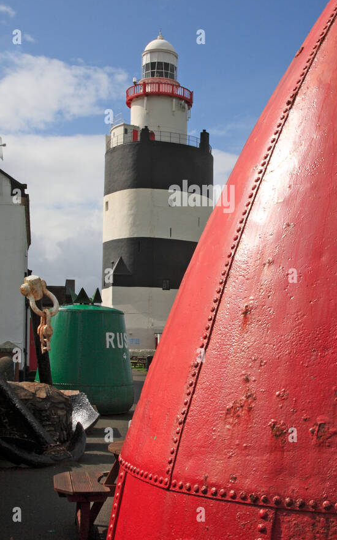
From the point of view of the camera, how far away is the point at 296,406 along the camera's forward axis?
2.64 meters

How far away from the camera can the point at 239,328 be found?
293 centimetres

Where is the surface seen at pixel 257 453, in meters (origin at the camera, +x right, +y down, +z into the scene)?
(0.37, 0.77, 2.67)

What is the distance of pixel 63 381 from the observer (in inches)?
503

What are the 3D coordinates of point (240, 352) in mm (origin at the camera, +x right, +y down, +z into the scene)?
(329, 373, 2878)

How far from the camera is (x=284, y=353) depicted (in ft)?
8.99

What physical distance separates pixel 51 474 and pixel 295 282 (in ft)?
21.2

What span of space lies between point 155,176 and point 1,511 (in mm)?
22634

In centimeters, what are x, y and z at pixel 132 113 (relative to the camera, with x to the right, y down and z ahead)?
(-179, -767, 3046)

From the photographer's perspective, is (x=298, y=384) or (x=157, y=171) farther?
(x=157, y=171)

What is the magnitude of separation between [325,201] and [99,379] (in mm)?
10480

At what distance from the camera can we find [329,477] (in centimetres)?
250

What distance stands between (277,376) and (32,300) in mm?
7884

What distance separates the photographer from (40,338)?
10.5 meters

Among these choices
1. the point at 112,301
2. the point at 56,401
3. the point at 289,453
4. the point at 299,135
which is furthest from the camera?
the point at 112,301

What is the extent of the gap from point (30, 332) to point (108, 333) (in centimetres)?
829

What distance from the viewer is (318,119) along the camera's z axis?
10.1 ft

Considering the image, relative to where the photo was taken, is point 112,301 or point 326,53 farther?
point 112,301

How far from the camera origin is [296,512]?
2.53 metres

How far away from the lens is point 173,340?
3.35 metres

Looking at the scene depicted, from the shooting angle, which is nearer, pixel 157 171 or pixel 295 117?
pixel 295 117

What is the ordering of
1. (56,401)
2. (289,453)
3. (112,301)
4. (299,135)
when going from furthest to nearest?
(112,301), (56,401), (299,135), (289,453)

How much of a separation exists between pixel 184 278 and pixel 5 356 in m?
11.0
